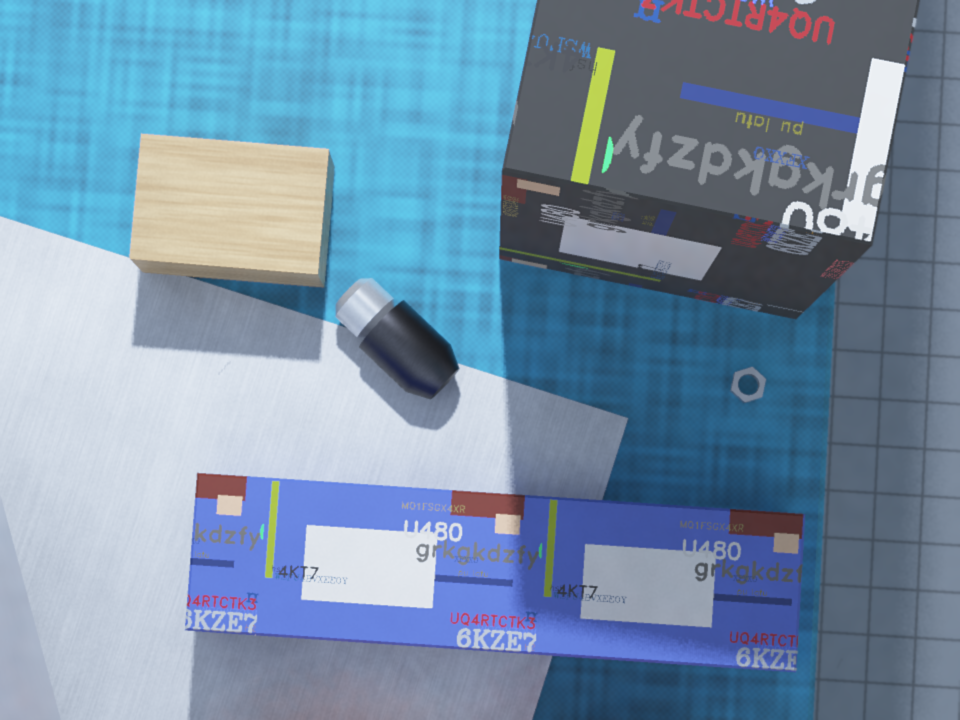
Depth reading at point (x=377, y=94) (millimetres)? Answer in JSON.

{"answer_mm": 890}

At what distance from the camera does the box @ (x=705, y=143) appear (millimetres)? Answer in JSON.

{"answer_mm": 710}

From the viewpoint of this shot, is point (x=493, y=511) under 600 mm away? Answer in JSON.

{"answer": false}

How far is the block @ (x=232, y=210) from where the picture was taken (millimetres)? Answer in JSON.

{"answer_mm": 852}

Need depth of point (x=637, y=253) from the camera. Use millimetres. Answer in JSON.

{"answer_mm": 809}

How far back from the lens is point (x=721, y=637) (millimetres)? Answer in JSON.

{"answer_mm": 836}

